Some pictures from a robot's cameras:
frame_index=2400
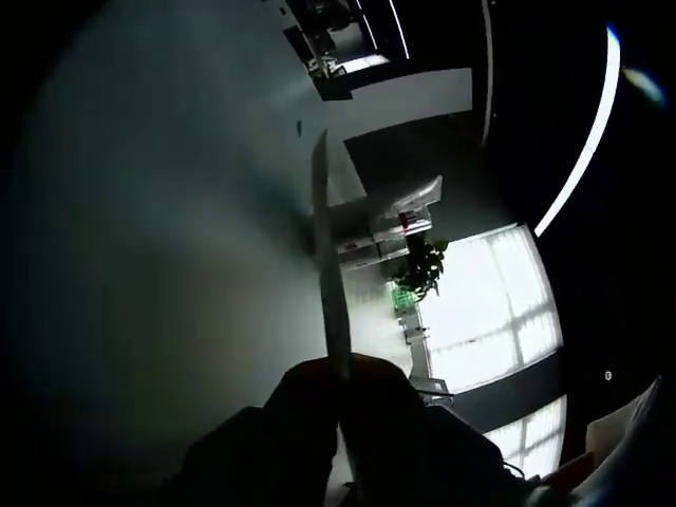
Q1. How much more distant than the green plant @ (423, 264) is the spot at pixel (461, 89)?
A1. 97.4 cm

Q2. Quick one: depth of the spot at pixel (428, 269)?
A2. 106.1 cm

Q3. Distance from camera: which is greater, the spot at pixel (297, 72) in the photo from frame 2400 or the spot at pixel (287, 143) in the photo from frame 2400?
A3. the spot at pixel (297, 72) in the photo from frame 2400

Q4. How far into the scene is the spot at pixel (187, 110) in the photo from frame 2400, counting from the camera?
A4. 11.3 cm

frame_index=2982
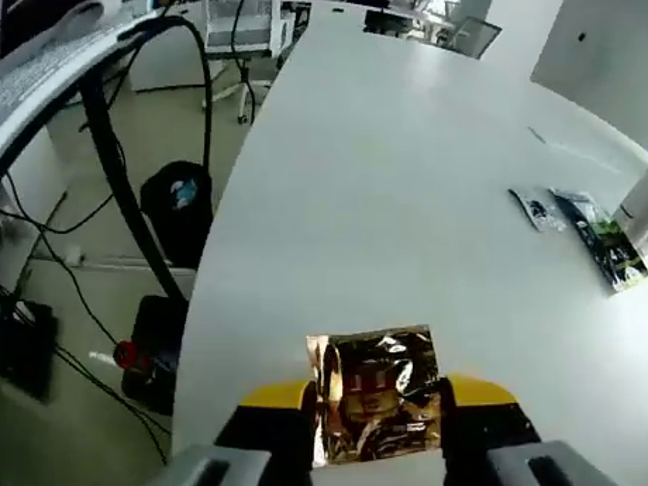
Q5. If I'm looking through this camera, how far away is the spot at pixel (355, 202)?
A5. 23.1 cm

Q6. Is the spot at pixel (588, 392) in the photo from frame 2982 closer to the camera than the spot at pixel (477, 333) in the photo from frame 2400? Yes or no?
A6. yes

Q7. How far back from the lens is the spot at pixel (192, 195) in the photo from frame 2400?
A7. 11.8 cm

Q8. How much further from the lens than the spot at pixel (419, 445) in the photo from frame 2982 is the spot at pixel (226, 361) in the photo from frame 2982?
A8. 6.0 cm

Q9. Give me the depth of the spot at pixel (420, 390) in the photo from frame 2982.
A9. 9.7 cm

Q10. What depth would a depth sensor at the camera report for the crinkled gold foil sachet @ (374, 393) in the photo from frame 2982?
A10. 9.7 cm

